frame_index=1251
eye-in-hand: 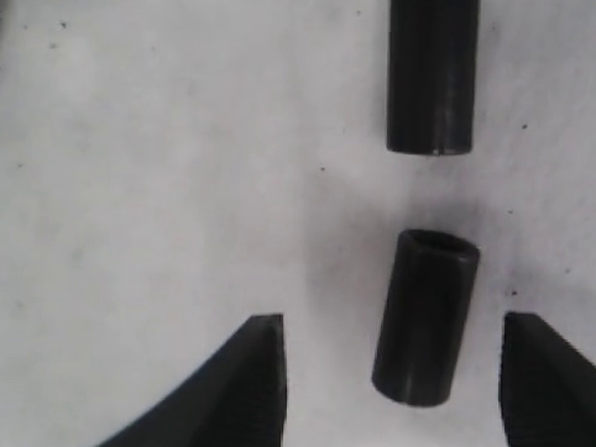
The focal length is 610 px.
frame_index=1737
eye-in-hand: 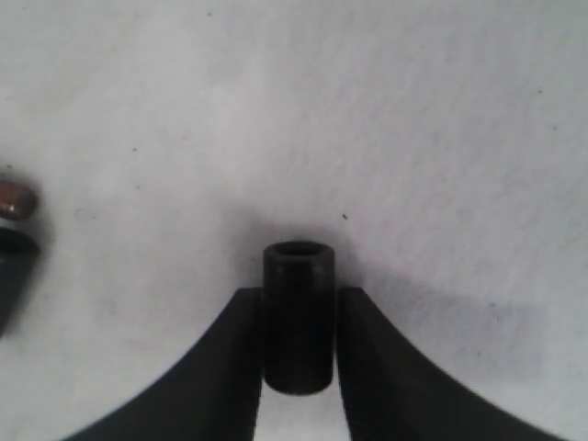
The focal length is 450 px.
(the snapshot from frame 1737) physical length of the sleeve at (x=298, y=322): 0.04 m
